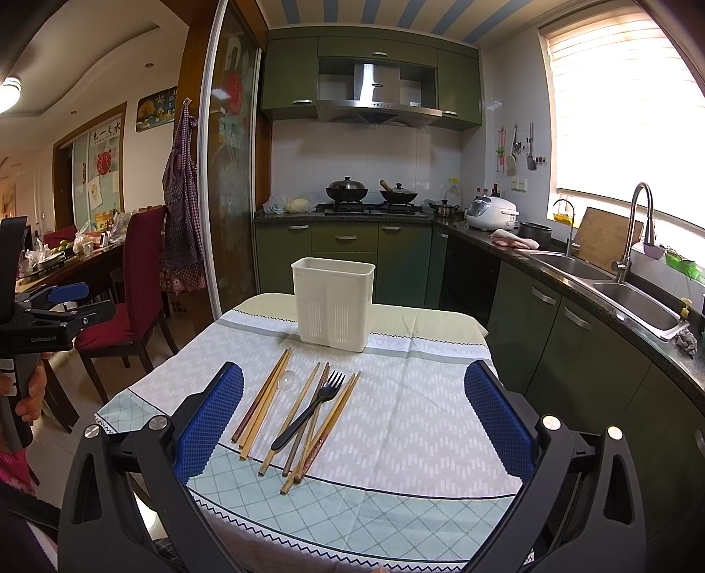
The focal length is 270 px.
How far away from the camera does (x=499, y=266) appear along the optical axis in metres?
1.078

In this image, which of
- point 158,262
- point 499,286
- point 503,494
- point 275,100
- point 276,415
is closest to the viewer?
point 503,494

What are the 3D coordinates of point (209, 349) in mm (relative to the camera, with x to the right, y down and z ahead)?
(-291, 120, 497)

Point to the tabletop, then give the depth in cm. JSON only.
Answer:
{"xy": [423, 410], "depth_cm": 36.9}

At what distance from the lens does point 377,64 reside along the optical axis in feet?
5.306

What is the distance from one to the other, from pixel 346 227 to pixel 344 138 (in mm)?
927

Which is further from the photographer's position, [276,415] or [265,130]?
[265,130]

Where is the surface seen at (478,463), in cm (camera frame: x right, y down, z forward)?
(16.5, 22.2, 26.9)

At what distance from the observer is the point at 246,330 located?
57.3 centimetres

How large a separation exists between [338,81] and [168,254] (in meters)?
2.005

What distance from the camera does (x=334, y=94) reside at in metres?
1.953

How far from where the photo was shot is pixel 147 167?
80.61 inches

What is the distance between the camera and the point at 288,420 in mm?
349

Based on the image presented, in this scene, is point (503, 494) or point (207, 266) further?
point (207, 266)

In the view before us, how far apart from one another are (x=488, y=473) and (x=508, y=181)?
2.023 metres

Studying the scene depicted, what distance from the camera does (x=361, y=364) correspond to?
481 millimetres

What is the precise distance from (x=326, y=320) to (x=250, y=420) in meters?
0.232

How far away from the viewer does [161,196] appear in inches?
86.21
